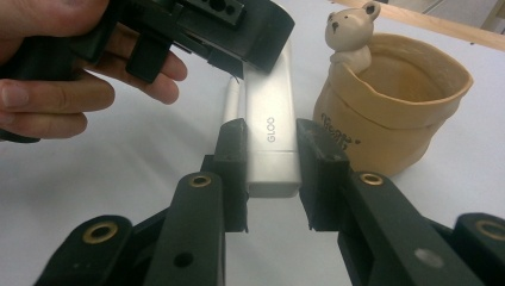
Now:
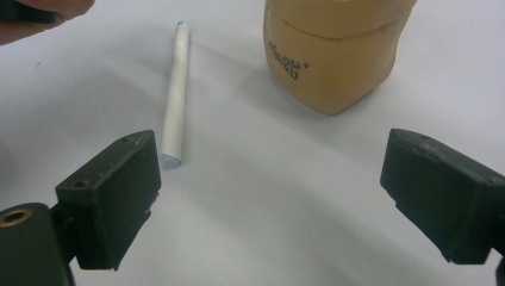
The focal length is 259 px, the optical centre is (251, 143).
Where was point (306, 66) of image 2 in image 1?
[357, 142]
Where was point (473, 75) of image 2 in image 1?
[490, 172]
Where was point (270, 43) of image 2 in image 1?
[324, 115]
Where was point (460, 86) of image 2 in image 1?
[479, 179]
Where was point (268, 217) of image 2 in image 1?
[307, 270]
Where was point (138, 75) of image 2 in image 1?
[191, 114]
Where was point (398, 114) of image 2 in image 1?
[425, 195]
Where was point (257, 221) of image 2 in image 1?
[297, 272]
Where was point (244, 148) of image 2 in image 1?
[287, 200]
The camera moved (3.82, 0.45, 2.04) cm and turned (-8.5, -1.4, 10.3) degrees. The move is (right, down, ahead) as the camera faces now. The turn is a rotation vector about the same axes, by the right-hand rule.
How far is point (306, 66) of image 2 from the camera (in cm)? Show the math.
Match in image 1: (357, 142)
Lens distortion: small
With the camera's turn undone = (357, 142) rotated by (8.5, 1.4, -10.3) degrees = (361, 83)
Disparity in x = 361 − 306 = 55 px
Pixels from centre = 361 − 251 = 110 px
Depth = (focal length × move right − pixels from centre × move ahead) / disparity = (259 × 3.82 − 110 × 2.04) / 55 = (989.38 − 224.4) / 55 = 764.98 / 55 = 13.9 cm
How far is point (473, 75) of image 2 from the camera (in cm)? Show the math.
Match in image 1: (490, 172)
Lens distortion: small
With the camera's turn undone = (490, 172) rotated by (8.5, 1.4, -10.3) degrees = (502, 89)
Disparity in x = 502 − 473 = 29 px
Pixels from centre = 502 − 251 = 251 px
Depth = (focal length × move right − pixels from centre × move ahead) / disparity = (259 × 3.82 − 251 × 2.04) / 29 = (989.38 − 512.04) / 29 = 477.34 / 29 = 16.5 cm
